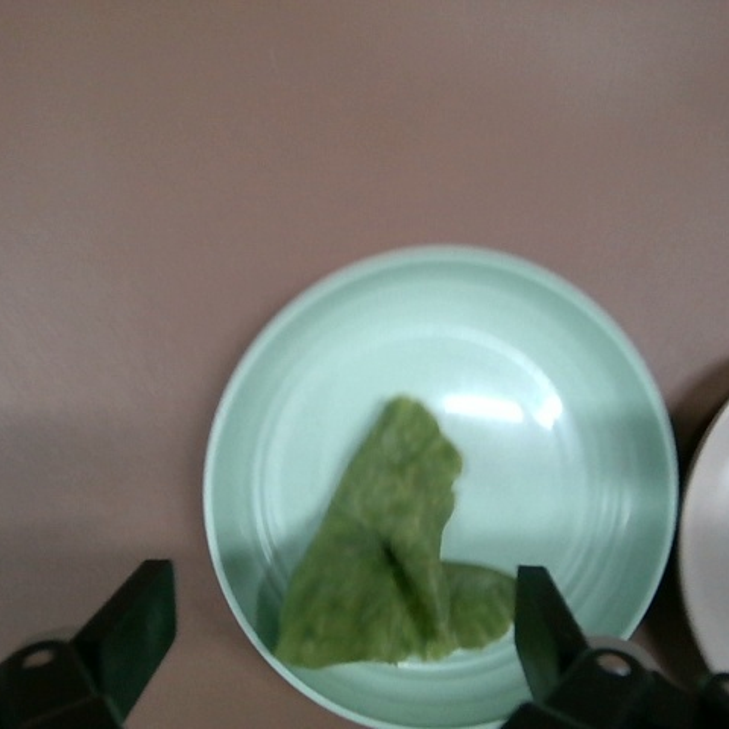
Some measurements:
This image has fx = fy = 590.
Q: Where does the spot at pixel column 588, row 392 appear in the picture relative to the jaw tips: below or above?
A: above
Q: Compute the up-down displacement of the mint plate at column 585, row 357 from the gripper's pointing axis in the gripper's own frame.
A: up: 60 mm
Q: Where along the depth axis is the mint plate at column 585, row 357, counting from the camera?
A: 259 mm
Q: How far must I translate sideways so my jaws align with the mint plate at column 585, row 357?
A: right: 99 mm
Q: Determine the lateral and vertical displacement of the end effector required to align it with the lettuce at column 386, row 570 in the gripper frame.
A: right: 12 mm; down: 24 mm
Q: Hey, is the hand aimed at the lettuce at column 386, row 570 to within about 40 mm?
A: yep
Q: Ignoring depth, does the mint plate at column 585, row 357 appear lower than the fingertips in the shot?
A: nope
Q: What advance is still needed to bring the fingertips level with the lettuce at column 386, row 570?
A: 70 mm
